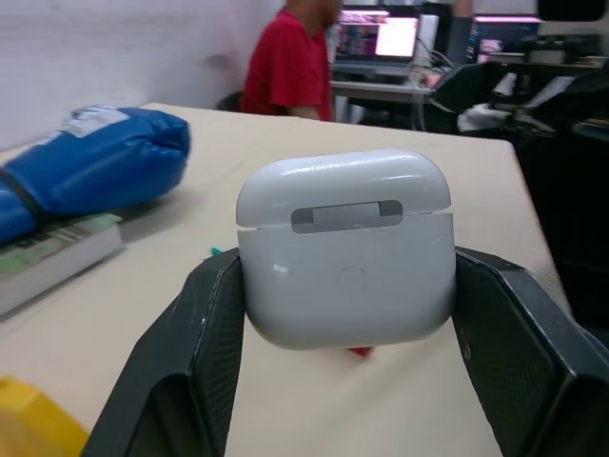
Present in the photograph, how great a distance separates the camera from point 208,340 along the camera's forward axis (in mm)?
65

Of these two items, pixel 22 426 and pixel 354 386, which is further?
pixel 354 386

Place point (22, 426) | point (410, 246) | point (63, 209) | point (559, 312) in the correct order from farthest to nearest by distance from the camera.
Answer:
point (63, 209) > point (22, 426) > point (410, 246) > point (559, 312)

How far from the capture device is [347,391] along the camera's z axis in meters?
0.234

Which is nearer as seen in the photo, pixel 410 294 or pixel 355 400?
pixel 410 294

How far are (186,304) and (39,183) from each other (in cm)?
33.9

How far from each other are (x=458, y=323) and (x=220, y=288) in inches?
2.24

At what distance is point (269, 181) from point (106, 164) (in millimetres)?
334

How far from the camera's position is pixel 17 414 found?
0.140 m

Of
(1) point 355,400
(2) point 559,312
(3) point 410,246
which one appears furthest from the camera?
(1) point 355,400

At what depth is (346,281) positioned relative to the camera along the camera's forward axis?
0.086 metres

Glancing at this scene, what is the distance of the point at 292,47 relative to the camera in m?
1.022

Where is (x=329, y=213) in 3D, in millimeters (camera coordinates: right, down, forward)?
(6, -4, 85)

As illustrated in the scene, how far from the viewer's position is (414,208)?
0.278 feet

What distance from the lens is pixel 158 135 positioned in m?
0.409

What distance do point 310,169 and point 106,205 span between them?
13.65 inches

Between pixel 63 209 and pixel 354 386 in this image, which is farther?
pixel 63 209

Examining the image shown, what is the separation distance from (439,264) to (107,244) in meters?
0.349

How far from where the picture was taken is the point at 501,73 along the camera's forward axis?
0.752 feet

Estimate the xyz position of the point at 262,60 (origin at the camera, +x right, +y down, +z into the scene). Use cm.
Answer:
(-11.4, -49.5, 107.5)

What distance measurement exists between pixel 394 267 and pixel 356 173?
0.023 meters

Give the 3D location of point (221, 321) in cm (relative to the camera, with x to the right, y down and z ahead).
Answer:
(-1.6, 1.8, 7.4)

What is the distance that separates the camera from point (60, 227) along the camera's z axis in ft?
1.131
